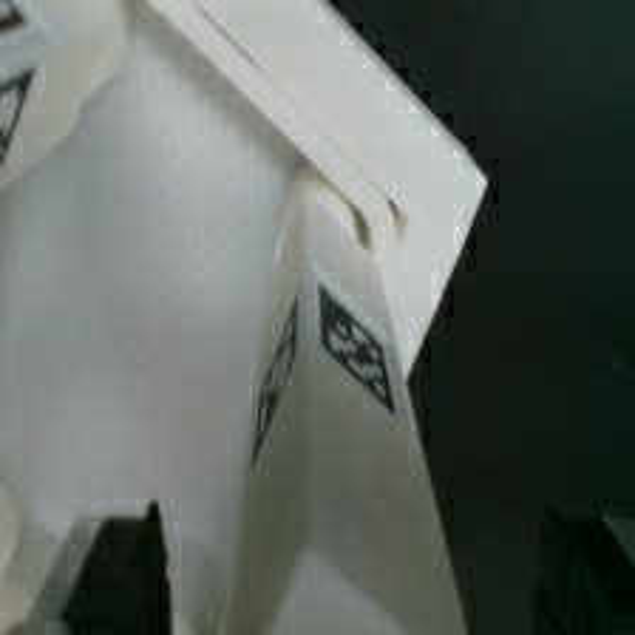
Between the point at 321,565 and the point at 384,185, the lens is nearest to the point at 321,565.
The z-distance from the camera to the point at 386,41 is 7.0 in.
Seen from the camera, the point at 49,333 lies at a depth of 8.1 in.
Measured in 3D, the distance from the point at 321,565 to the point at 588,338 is 7.6 in.
